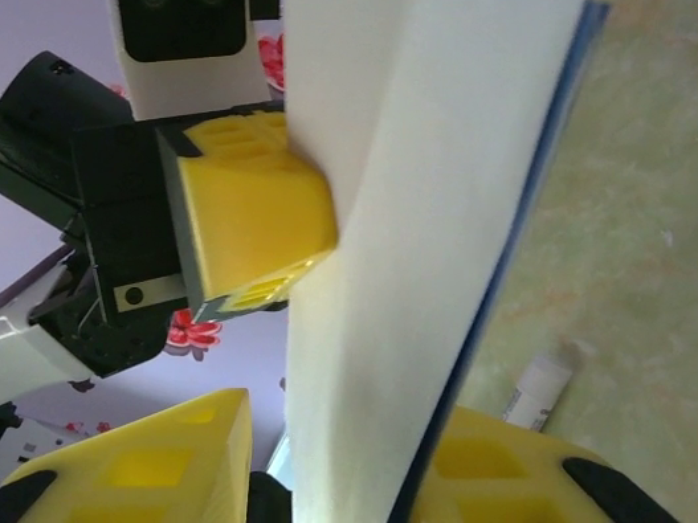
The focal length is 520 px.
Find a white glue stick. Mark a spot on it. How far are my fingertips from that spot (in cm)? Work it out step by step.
Where the fingertips would meet: at (307, 408), depth ≈ 9.3 cm
White glue stick: at (546, 378), depth ≈ 33.7 cm
Forward = object depth − fingertip depth = 33.7 − 9.3 = 24.4 cm
Right of the fingertips ≈ 16.2 cm
Down from the fingertips ≈ 7.7 cm
Distance = √(forward² + right² + down²) = √(24.4² + 16.2² + 7.7²) = 30.3 cm
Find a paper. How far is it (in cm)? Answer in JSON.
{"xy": [421, 80], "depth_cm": 6.5}
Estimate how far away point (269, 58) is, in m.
0.653
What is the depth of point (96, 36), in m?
0.629
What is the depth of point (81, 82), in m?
0.234
